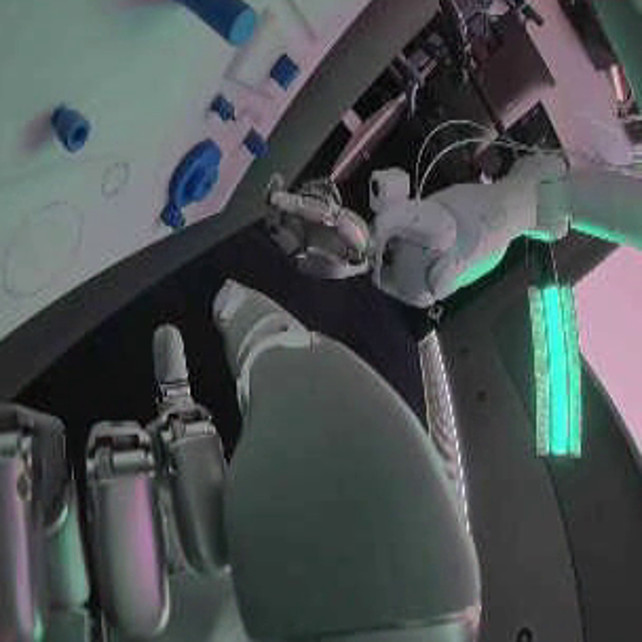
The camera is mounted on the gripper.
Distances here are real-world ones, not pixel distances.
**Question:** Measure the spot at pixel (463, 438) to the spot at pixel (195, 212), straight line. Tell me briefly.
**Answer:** Looks like 2183 mm.

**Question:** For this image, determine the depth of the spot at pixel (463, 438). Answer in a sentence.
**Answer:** It's 1961 mm away.

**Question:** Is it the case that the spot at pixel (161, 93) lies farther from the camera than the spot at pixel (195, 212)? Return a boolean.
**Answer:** False

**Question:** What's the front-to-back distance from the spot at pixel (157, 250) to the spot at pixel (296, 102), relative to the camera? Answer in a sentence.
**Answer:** The spot at pixel (296, 102) is farther by 51 mm.

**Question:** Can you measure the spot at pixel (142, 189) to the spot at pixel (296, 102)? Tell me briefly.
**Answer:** About 257 mm.

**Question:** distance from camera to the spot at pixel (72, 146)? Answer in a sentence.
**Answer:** That's 80 mm.

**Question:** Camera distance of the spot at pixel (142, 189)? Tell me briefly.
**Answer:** Estimated at 194 mm.

